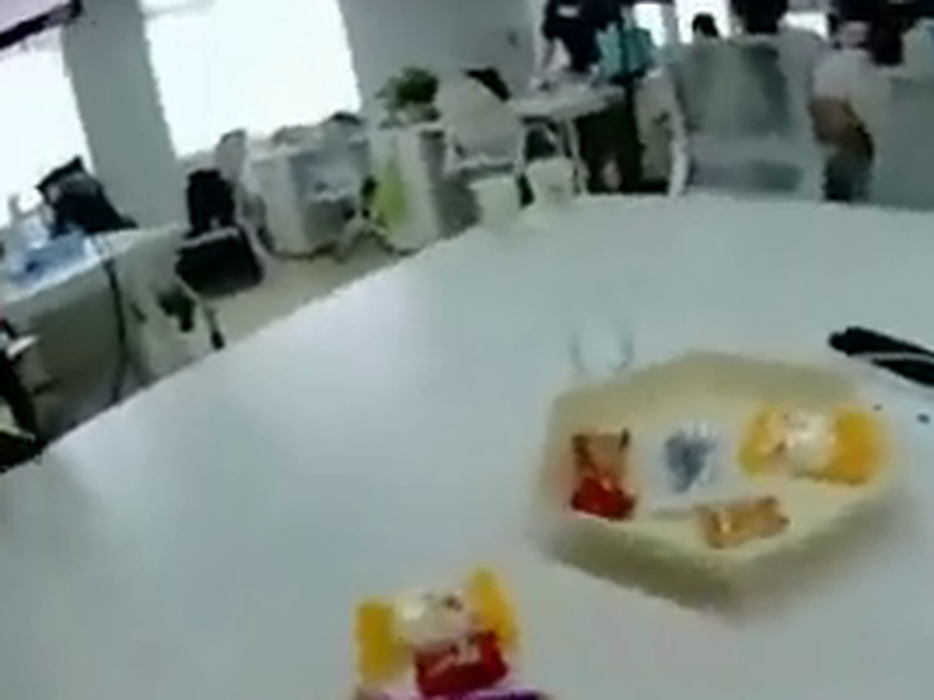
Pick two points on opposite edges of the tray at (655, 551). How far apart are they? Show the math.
Actual size ≈ 19.4 cm
Edges: (543, 457), (883, 501)
Size in pixels = √((883 − 543)² + (501 − 457)²) = 343 px
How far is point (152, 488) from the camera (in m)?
0.537
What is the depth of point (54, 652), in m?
0.370
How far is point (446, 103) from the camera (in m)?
3.380
